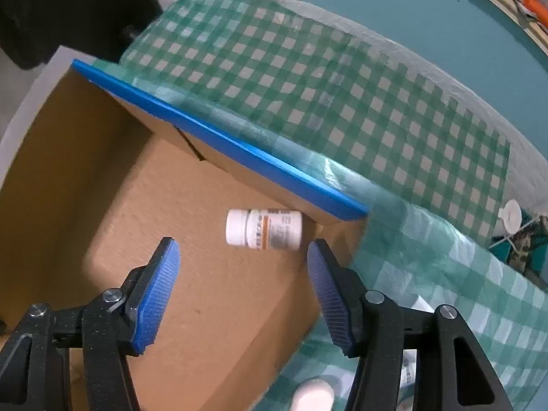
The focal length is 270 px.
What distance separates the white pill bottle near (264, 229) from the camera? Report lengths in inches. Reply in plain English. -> The camera is 7.6 inches from the white pill bottle near (264, 229).
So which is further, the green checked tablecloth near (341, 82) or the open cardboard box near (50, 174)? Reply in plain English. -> The farther one is the green checked tablecloth.
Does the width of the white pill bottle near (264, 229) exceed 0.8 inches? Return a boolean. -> true
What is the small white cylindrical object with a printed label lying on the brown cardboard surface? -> It is a small white bottle, resembling a pill bottle.
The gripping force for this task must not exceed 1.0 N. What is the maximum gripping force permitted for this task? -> The maximum permitted gripping force is 1.0 N.
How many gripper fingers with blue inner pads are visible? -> Two
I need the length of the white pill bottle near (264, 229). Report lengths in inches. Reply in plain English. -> It measures roughly 2.3 inches.
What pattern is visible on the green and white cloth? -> A checked pattern
